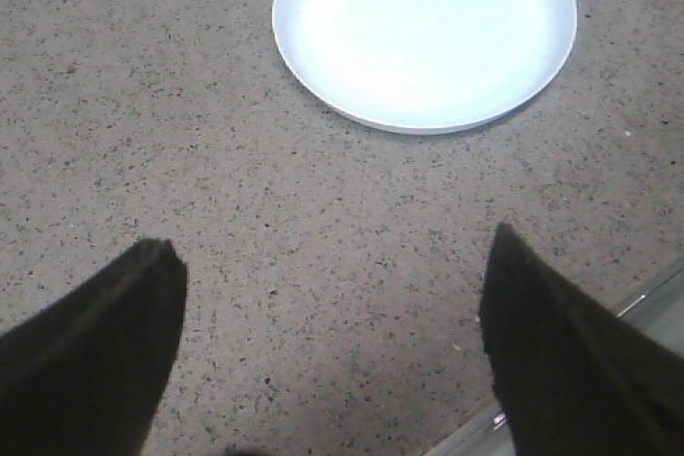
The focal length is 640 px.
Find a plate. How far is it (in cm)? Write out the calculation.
Location: (424, 18)
Edges: (272, 20), (576, 20)
Size in the image = 576 - 272 = 304 px
Actual size ≈ 18.1 cm
Distance from the camera = focal length * actual size / size in the image = 640 * 18.1 / 304 = 38.1 cm
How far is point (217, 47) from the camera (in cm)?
41.1
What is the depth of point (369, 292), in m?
0.317
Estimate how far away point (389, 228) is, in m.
0.334
